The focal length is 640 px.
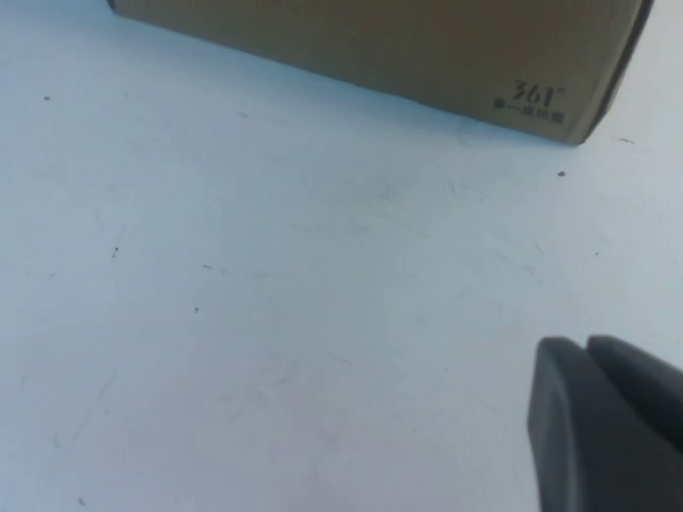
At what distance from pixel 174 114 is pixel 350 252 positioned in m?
0.142

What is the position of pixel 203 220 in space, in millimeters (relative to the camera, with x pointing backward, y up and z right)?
(-321, 22, -65)

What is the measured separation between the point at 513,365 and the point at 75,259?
0.207m

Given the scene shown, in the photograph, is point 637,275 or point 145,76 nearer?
point 637,275

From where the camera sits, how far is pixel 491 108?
33.8cm

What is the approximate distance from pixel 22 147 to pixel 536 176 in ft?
0.909

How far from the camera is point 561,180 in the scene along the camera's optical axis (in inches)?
12.99

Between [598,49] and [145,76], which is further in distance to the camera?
[145,76]

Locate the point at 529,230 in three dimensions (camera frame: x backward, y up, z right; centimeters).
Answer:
(-31.2, 1.6, 9.5)

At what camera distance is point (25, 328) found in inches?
11.31

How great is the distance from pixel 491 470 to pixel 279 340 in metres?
0.101

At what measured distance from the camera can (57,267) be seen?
306mm

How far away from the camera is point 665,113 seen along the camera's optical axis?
0.355 meters

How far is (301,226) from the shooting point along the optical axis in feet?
1.039

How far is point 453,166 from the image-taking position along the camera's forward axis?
0.338 metres

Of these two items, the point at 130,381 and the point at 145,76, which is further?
the point at 145,76

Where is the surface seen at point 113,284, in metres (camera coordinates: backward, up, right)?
(-0.300, -0.010, -0.102)

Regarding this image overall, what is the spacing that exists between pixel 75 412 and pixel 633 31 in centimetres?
28.0

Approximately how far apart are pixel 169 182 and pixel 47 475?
0.504 ft

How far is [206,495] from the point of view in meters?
0.242

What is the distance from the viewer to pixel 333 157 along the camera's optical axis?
34.5cm
